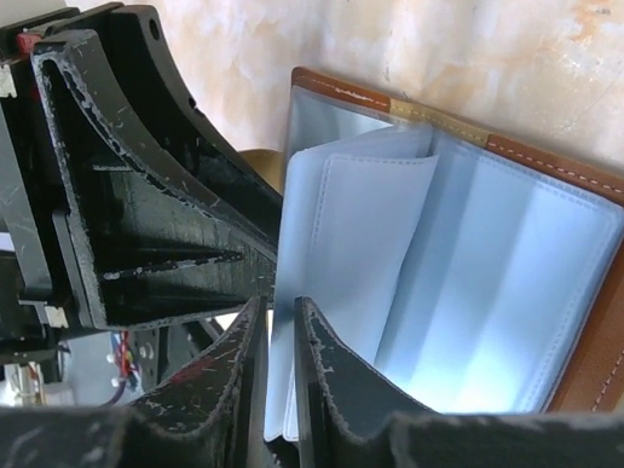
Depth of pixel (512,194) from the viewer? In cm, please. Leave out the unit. 14.2
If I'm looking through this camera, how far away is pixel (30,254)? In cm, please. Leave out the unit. 17.1
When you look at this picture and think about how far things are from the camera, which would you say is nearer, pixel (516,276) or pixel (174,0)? pixel (516,276)
